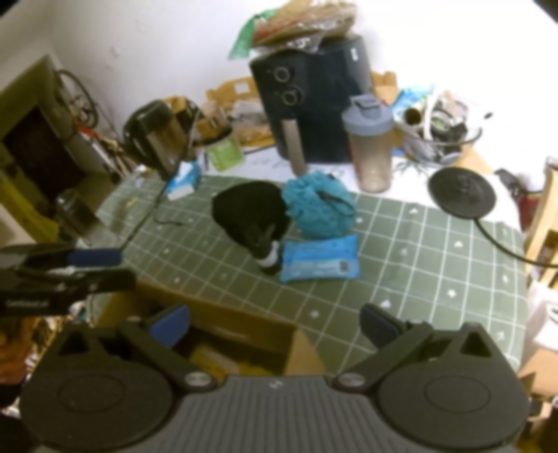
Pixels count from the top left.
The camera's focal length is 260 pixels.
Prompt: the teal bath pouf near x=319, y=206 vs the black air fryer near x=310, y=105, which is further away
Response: The black air fryer

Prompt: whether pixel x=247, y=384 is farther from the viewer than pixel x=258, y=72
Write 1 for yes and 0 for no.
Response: 0

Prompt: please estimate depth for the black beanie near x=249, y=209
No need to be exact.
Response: 17 in

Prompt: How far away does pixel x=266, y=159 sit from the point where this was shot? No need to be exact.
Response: 27 in

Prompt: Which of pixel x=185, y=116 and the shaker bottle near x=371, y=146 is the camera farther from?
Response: Pixel x=185, y=116

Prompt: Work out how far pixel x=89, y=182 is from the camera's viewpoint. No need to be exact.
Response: 122 in

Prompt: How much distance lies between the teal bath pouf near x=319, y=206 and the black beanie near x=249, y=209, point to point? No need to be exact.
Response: 5 in

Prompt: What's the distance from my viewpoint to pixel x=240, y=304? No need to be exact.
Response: 16 in

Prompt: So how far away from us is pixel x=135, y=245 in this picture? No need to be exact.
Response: 24 in

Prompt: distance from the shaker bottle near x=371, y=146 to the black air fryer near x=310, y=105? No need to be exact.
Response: 6 in

